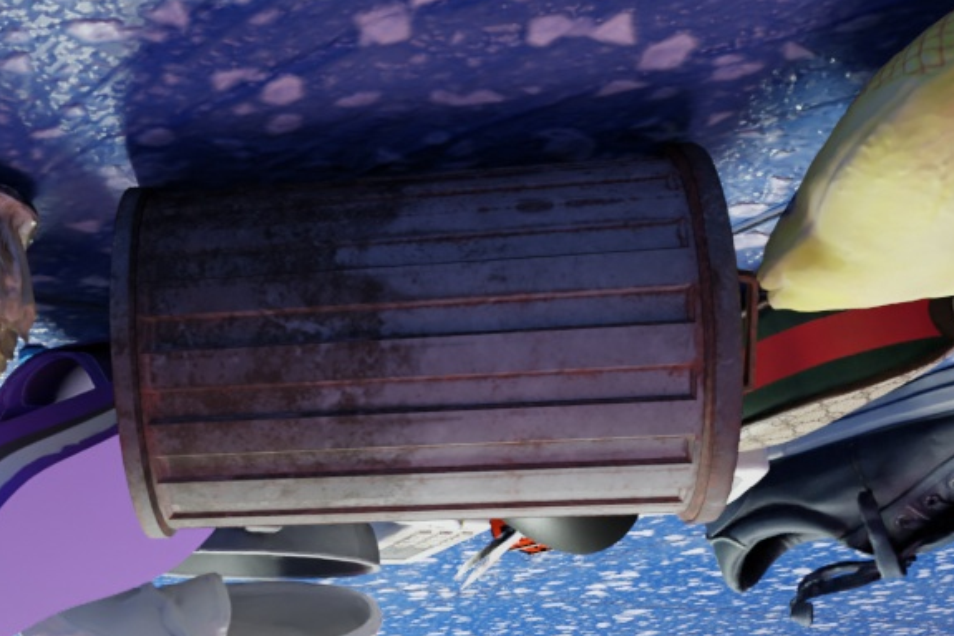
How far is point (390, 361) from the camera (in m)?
0.462
